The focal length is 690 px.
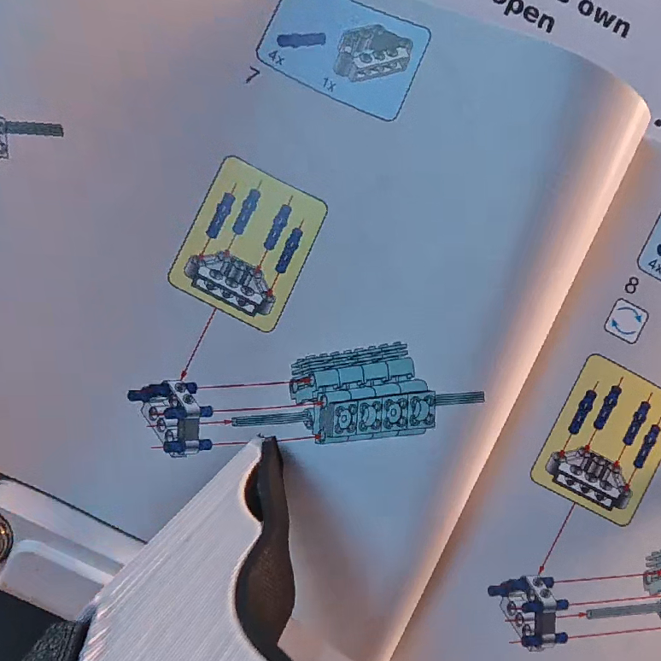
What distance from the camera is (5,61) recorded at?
0.177 meters

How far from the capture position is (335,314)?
0.149 metres

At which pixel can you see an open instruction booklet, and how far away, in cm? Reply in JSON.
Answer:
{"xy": [314, 155], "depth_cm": 15.7}

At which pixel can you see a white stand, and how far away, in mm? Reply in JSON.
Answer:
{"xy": [49, 559], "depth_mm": 144}

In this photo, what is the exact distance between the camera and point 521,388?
13.7cm

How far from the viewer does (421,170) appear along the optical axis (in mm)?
148

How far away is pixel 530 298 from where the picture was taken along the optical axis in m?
0.137

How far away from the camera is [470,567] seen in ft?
0.437
